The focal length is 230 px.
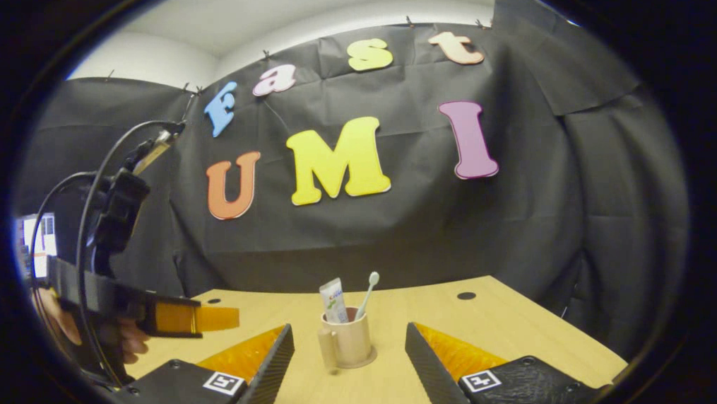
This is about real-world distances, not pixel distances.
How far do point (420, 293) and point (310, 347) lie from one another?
36.2cm

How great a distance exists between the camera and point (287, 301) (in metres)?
0.614

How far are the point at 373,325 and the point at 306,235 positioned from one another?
401 millimetres

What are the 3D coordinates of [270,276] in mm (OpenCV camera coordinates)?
(-316, 294, 724)

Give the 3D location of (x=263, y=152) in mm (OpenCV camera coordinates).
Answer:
(-373, -234, 833)

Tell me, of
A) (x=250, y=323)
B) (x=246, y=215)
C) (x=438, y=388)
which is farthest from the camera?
(x=246, y=215)

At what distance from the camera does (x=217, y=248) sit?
31.02 inches

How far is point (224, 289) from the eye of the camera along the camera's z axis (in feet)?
2.515

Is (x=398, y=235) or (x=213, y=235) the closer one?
(x=398, y=235)

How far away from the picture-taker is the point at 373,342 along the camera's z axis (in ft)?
1.164

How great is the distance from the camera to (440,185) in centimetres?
64.2

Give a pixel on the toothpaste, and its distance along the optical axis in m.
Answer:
(335, 301), 0.292 m

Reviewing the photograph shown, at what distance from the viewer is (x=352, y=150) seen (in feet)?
2.450

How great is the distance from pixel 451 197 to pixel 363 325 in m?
0.489

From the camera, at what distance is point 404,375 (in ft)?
0.789

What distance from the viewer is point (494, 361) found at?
0.067 metres

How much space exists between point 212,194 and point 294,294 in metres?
0.614

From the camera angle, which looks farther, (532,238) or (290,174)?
(290,174)

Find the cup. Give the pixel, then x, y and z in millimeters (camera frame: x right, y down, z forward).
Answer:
(347, 341), at (-14, 236, 280)
